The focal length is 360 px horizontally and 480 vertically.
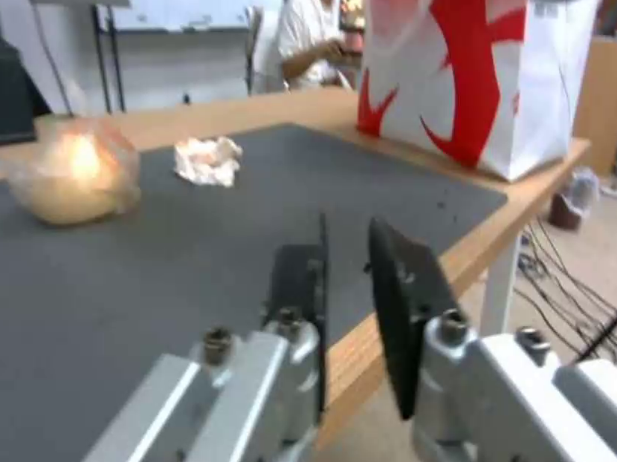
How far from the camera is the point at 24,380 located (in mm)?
184

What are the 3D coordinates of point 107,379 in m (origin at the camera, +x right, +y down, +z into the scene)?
(-0.104, 0.058, 0.187)

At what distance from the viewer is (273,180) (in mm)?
421

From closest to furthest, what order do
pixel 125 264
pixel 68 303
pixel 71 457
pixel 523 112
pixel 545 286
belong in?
pixel 71 457
pixel 68 303
pixel 125 264
pixel 523 112
pixel 545 286

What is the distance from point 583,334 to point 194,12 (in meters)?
2.927

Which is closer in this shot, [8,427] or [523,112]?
[8,427]

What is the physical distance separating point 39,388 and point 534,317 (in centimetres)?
181.3

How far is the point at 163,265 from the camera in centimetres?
27.2

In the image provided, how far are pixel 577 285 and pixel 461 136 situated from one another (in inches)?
70.84

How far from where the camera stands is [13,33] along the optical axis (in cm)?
220.9

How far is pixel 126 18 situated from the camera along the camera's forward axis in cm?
246.9

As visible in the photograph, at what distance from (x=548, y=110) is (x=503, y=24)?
119mm

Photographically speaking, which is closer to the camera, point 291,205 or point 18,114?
point 291,205

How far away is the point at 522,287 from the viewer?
1.766 m

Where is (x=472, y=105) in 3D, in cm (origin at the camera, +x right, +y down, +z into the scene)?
(20.8, -12.0, 45.4)

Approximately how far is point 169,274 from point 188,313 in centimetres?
4.4

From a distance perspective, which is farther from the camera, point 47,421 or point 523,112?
point 523,112

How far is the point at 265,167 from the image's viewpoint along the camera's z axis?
45.3 cm

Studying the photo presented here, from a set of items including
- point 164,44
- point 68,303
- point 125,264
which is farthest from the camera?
point 164,44

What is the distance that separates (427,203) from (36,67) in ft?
9.110

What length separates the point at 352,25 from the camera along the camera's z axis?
64.32 inches

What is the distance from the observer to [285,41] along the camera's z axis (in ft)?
7.083

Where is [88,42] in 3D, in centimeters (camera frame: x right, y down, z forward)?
(-149.0, -95.6, 248.5)
